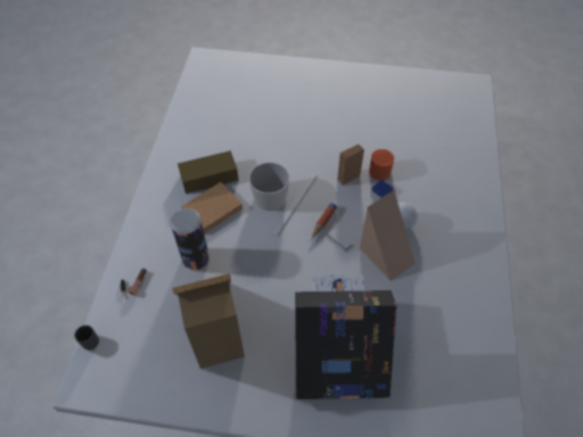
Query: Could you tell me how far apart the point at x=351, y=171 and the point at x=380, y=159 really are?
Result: 7 centimetres.
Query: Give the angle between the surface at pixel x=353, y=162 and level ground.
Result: 89°.
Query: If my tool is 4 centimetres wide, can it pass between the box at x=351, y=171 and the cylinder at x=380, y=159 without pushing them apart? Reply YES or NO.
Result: NO.
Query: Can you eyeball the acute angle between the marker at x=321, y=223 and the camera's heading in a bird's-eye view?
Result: 31°.
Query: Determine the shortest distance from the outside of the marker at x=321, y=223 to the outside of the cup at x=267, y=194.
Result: 8 centimetres.
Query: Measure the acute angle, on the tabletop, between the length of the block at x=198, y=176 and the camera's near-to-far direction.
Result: 72°.
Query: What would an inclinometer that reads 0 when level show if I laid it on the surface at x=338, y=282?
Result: 0°.
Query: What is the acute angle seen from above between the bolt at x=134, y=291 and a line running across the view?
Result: 73°.
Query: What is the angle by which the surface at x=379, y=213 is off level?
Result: 57°.
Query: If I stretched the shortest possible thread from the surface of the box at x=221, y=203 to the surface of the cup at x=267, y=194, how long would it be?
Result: 3 centimetres.
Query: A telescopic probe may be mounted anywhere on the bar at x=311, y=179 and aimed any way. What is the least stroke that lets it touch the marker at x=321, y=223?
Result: 6 centimetres.
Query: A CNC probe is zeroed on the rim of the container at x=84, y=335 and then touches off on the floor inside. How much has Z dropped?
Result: 3 centimetres.
